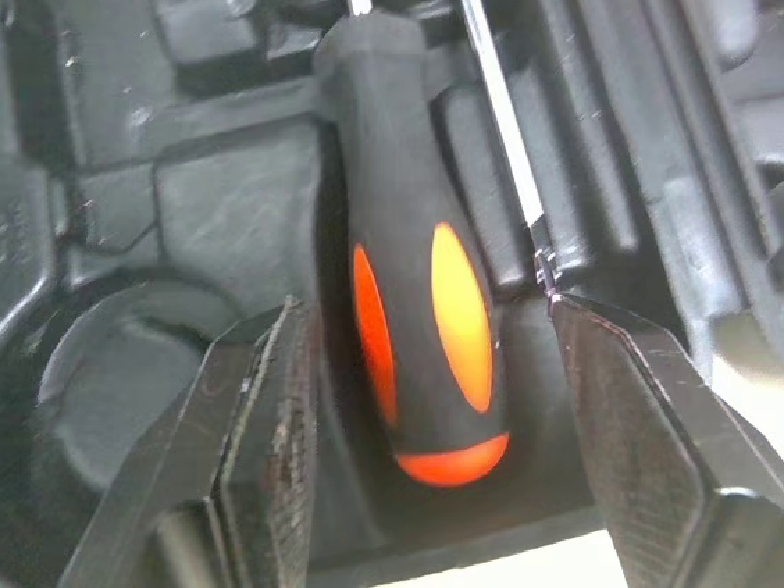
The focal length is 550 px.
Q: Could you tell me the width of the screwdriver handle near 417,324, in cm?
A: 2.5cm.
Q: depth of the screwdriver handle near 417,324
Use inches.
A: 3.8in.
